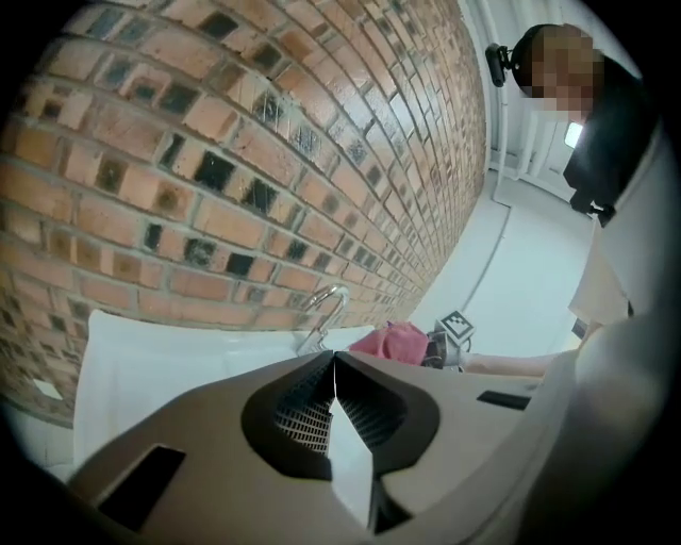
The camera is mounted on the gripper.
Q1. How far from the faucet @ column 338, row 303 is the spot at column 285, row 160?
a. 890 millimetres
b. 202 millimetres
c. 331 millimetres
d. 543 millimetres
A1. c

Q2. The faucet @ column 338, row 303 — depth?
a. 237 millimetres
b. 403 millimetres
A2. b

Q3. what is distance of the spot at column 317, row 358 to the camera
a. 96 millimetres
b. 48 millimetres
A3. a

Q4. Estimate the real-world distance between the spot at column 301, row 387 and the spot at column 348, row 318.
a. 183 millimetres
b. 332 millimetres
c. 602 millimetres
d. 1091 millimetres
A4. c

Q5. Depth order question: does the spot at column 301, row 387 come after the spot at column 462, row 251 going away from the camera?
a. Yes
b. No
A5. b

